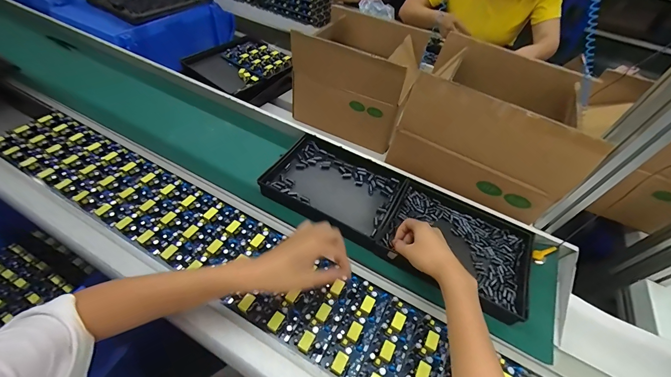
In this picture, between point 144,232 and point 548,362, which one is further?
point 144,232

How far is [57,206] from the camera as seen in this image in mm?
470

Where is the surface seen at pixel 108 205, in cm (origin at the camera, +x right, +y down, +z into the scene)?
(-37.2, 2.8, 47.2)

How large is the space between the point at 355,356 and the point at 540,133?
0.414 meters

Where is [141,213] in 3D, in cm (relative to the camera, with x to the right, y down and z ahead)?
(-31.7, 4.1, 47.2)

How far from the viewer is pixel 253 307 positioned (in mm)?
397

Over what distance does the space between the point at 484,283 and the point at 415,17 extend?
3.450 feet

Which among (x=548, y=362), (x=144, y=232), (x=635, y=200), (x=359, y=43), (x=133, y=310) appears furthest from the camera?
(x=359, y=43)

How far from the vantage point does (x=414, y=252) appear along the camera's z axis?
0.400 m

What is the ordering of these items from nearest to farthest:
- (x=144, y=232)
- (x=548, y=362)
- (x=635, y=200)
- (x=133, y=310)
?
(x=133, y=310) < (x=548, y=362) < (x=144, y=232) < (x=635, y=200)

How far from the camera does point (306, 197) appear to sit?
1.708ft

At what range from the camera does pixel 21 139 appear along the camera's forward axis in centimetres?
55.3

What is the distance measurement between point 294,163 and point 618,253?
2.878ft

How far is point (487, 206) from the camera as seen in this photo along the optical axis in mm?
522

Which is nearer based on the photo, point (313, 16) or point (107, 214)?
point (107, 214)

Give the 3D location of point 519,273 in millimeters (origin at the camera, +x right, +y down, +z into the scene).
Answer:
(293, 137, 459)

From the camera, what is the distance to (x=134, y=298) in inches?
12.23

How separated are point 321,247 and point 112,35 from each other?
84.3 centimetres

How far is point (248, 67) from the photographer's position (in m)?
0.876

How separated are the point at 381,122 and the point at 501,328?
0.612 metres

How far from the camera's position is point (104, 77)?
786 millimetres

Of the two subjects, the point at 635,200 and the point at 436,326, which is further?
the point at 635,200

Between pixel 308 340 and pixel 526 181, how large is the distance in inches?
16.27
